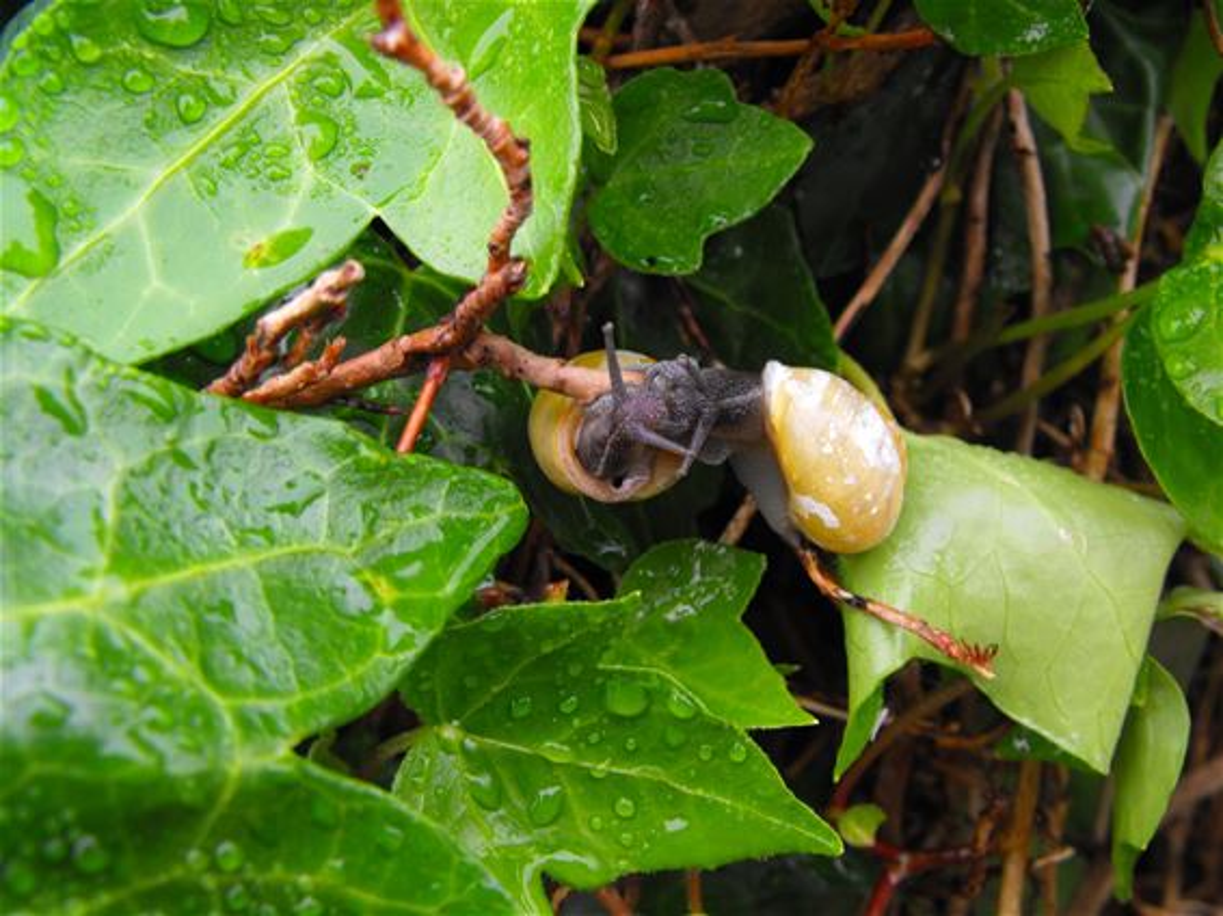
- the brown twig at column 1038, row 253 vs the large green leaf at column 599, row 737 depth delta (cm): 6.5
- more remote of the surface at column 379, row 506 and the cream colored shell at column 835, row 459: cream colored shell at column 835, row 459
- range to the surface at column 945, row 353 (cm): 25.1
- which nearer the surface at column 882, row 616 vs the surface at column 171, row 780: surface at column 171, row 780
- real distance the cream colored shell at column 835, row 459 to the large green leaf at column 599, row 737 (cm): 3.9
